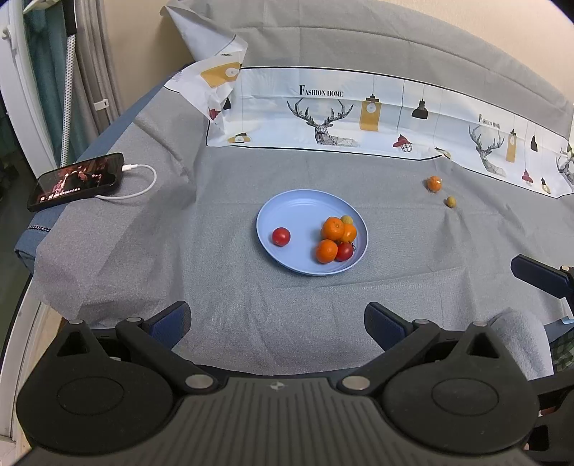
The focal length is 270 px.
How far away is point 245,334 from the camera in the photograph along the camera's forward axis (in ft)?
1.145

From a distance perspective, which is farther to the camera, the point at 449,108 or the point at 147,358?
the point at 449,108

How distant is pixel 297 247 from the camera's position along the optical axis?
44.3 centimetres

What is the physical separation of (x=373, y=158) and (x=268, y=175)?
288 millimetres

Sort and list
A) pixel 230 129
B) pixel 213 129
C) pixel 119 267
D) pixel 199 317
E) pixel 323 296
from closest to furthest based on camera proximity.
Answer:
1. pixel 119 267
2. pixel 199 317
3. pixel 323 296
4. pixel 213 129
5. pixel 230 129

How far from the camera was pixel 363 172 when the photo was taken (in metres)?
0.601

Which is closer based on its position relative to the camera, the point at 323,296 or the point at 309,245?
the point at 323,296

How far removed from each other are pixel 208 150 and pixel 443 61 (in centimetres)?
73.5

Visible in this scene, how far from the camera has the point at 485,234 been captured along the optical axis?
1.608 ft

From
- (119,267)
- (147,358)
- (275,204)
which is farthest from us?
(275,204)

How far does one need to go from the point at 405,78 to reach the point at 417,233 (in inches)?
18.85

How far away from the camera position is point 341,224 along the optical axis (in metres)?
0.423

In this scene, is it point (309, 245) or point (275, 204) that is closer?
point (309, 245)

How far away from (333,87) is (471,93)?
473 mm

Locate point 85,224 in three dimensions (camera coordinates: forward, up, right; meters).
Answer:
(0.258, 0.018, -0.233)

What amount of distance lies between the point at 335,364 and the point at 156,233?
31.1 cm

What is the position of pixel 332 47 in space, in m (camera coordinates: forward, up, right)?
(0.576, 0.521, 0.141)

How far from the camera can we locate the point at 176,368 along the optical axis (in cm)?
6.2

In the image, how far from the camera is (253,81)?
0.640 m

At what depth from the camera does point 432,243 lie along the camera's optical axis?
18.36 inches

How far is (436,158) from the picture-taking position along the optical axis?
640 millimetres

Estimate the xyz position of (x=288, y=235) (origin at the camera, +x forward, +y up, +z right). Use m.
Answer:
(0.437, 0.007, 0.013)

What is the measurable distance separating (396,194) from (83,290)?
1.971 ft
